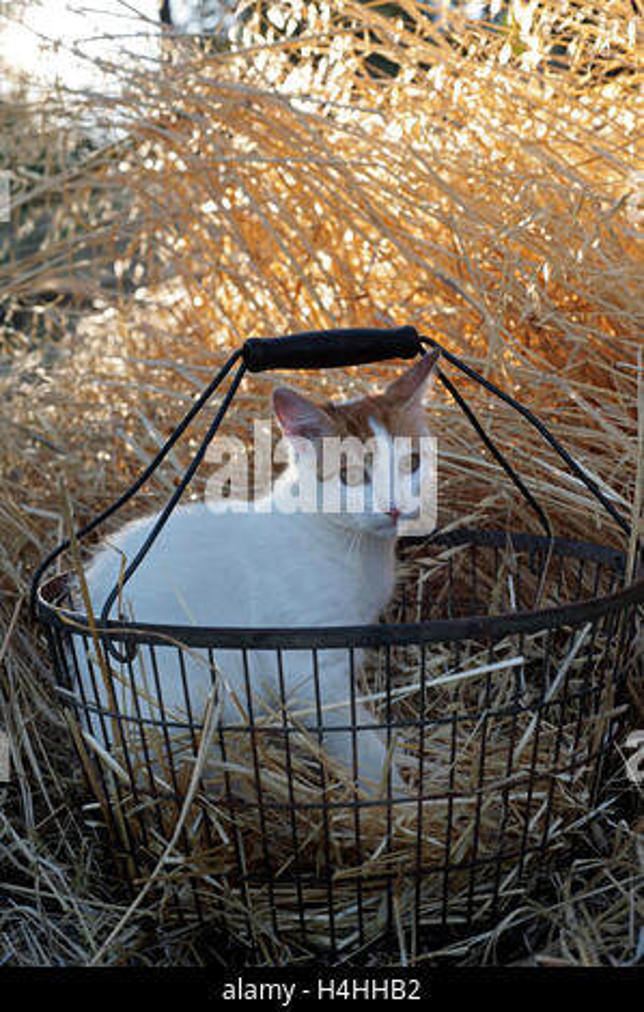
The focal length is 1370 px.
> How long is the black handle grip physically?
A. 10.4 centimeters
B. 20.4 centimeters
A
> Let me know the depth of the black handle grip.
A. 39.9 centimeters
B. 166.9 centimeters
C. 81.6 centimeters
C
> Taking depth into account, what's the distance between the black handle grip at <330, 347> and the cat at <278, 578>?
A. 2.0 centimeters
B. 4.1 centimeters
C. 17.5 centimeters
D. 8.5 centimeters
C
